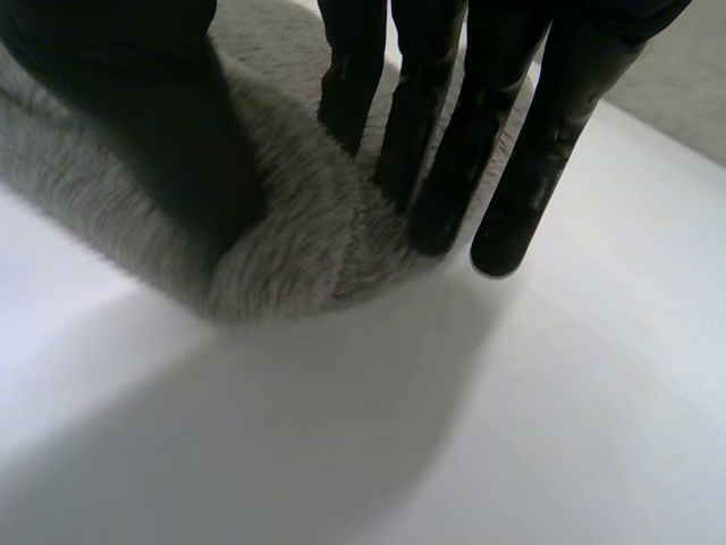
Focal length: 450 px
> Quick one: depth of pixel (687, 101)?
Approx. 557mm
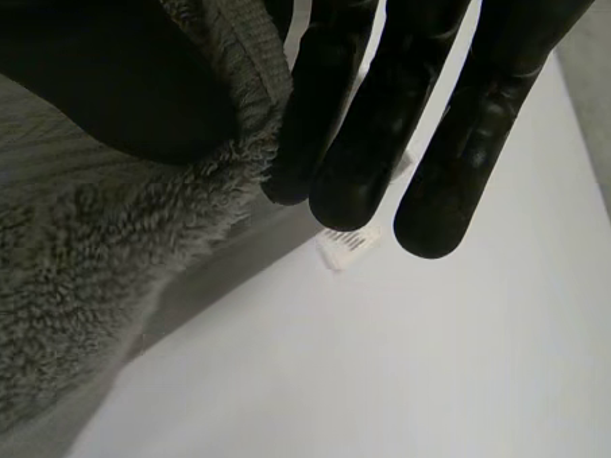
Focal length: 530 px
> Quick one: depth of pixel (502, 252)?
Approx. 444mm
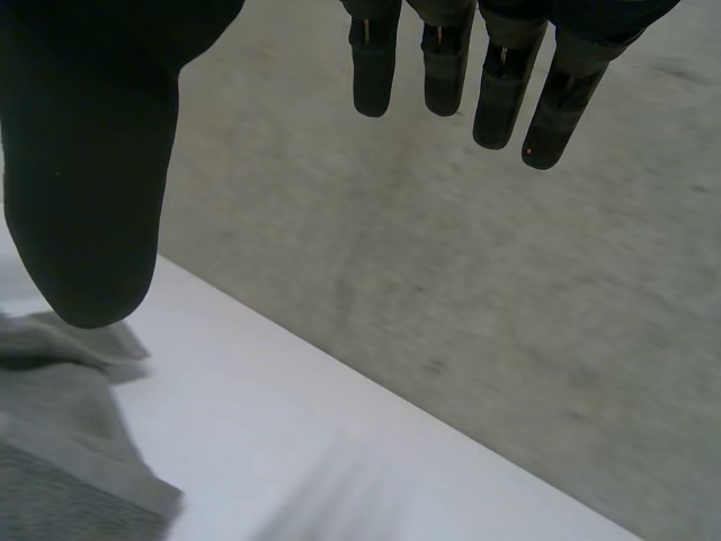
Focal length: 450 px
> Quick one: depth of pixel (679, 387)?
Approx. 573mm
